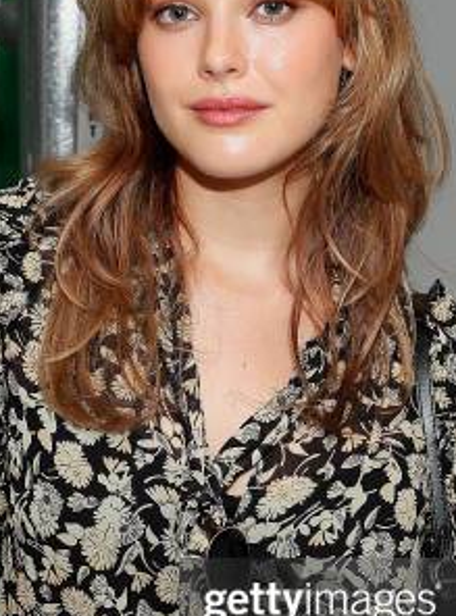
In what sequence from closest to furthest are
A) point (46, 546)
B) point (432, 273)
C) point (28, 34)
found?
point (46, 546) < point (28, 34) < point (432, 273)

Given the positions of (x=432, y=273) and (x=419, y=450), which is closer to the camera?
(x=419, y=450)

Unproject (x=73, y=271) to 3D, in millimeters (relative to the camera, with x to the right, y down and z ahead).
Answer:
(-110, -26, 1340)

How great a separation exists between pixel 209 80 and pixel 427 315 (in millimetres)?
254

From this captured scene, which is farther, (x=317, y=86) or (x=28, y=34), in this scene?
(x=28, y=34)

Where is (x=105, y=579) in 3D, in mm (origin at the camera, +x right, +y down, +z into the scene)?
(-84, 186, 1280)

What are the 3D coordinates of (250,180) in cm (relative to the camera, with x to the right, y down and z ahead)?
(2, -9, 137)

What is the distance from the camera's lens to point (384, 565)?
132cm

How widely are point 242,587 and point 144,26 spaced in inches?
15.7

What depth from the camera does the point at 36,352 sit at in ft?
4.28

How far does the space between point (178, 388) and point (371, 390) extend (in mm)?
143

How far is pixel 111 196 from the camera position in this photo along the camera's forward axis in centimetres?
138

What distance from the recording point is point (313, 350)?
54.0 inches

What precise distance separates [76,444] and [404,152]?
0.33 meters

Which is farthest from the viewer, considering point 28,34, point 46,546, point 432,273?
point 432,273

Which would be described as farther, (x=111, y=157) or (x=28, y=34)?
(x=28, y=34)

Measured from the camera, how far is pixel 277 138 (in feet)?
4.31

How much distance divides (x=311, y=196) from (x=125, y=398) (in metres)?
0.22

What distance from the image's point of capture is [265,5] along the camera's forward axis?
1.30 metres

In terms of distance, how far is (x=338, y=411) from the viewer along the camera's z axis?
1.33m

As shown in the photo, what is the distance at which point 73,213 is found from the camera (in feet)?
4.48

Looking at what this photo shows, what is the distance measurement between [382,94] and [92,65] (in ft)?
0.70

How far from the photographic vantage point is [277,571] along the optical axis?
1300 mm
